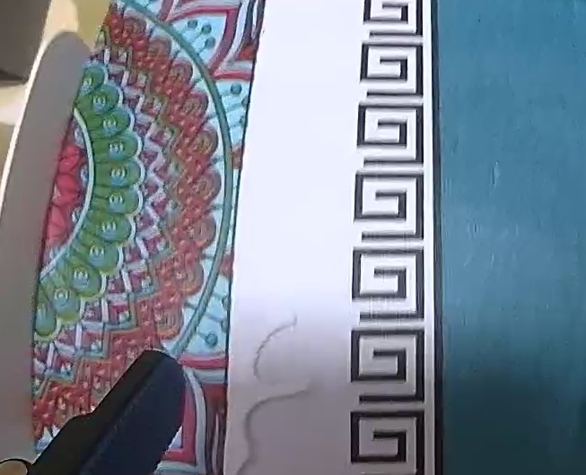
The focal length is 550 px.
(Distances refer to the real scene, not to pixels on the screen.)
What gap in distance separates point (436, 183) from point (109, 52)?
127mm

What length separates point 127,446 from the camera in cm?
9.0

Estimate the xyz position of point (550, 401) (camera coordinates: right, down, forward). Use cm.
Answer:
(7.4, 5.1, 14.7)

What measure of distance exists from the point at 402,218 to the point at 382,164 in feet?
0.06

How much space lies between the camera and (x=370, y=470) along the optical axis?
0.15 m

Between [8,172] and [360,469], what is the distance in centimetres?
13.3

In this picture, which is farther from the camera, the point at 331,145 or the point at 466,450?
the point at 331,145

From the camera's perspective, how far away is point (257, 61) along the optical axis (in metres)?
0.19

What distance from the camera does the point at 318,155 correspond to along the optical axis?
17.7cm

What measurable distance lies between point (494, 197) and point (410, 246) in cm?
3.1

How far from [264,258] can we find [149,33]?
0.324ft

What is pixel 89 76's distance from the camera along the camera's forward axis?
18.4 cm

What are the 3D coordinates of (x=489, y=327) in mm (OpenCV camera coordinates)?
(58, 27, 156)

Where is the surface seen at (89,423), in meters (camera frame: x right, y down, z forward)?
(-0.036, 0.032, 0.088)

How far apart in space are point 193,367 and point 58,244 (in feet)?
0.19

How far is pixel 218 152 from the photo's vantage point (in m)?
0.18

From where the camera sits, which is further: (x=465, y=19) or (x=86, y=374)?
(x=465, y=19)

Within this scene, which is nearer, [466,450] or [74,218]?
[466,450]

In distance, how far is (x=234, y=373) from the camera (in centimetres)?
16.3

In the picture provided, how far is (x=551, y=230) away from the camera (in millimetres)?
160

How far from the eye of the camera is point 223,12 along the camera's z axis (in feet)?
0.64
